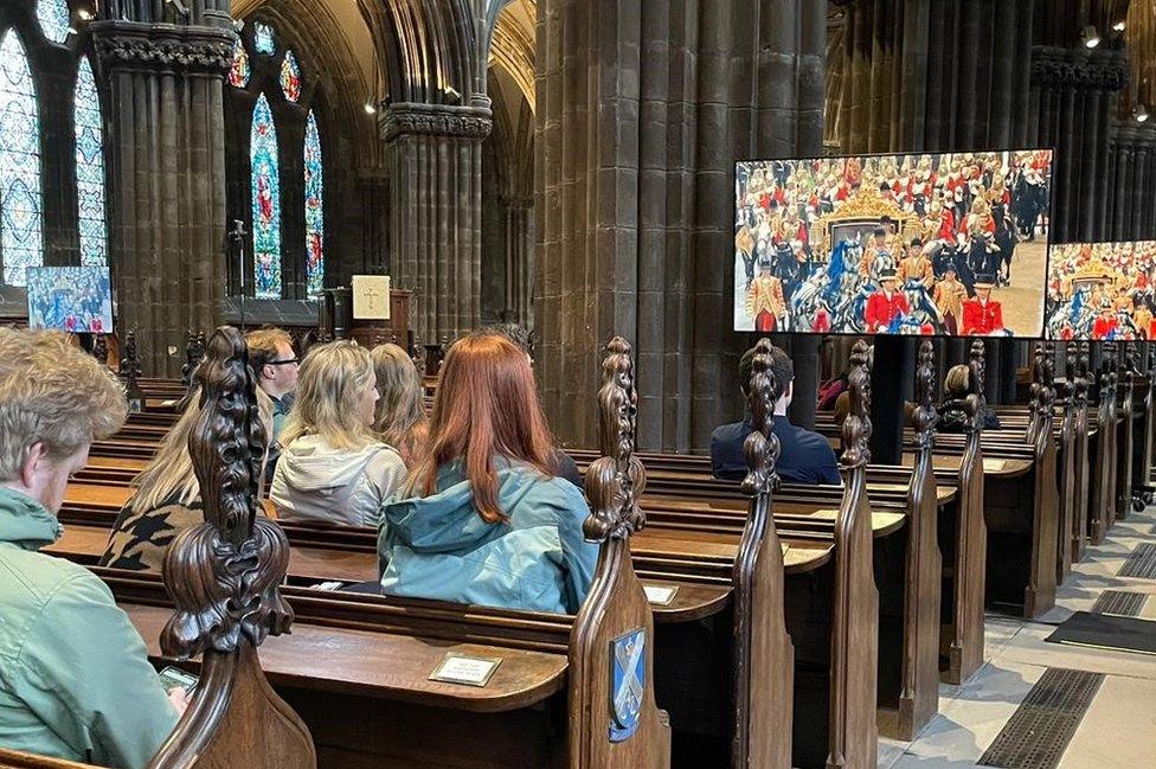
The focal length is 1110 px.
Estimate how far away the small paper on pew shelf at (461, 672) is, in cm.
209.2
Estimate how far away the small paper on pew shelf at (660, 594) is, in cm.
284.1
